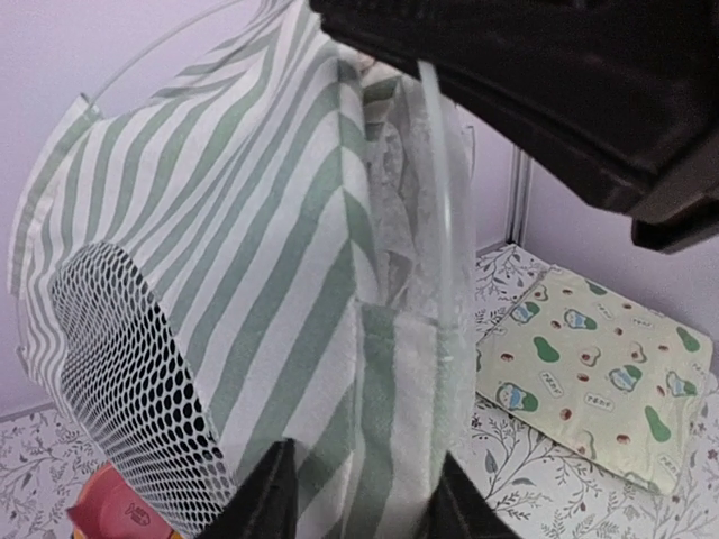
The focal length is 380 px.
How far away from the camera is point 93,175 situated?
0.543ft

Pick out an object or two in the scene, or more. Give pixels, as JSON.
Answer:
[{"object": "round mesh window", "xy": [124, 371]}, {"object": "pole", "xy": [444, 224]}]

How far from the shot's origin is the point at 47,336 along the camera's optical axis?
7.14 inches

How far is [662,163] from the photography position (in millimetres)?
41

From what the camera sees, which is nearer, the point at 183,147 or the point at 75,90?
the point at 183,147

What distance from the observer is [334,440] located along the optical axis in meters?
0.089

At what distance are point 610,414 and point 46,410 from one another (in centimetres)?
83.7

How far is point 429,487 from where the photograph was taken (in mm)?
75

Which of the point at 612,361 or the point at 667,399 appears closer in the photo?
the point at 667,399

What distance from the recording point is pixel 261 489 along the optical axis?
0.224ft

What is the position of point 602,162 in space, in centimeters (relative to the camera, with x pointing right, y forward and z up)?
(4.0, 5.1, 1.6)

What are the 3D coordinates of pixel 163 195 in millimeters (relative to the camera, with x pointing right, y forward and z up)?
(-87, 156, 31)

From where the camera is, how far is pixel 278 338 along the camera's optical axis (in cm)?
10.5

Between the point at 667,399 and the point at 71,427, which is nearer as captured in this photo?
the point at 667,399

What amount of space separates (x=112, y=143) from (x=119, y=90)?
1.034 feet

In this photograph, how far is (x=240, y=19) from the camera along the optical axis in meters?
0.409

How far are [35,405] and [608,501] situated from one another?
2.775ft

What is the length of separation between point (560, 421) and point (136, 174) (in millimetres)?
483
